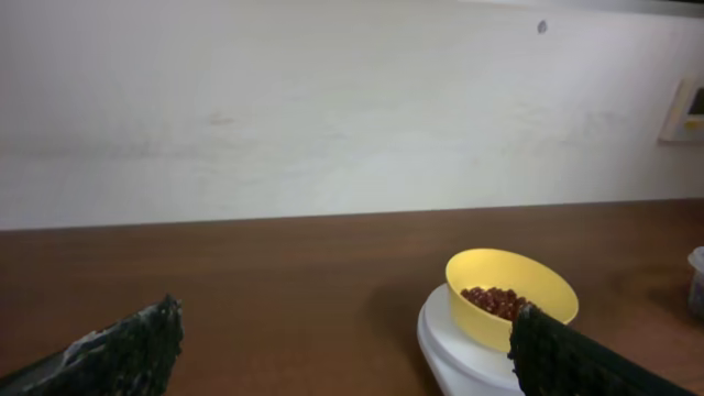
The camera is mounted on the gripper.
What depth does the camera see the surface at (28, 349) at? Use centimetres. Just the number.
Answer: 34.6
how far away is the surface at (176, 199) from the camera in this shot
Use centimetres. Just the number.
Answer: 58.0
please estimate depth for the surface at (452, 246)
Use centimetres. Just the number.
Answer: 57.1
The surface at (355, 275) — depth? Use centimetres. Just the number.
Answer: 48.6
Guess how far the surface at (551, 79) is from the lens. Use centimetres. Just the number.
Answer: 63.6
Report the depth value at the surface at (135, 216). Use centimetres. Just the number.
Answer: 57.6
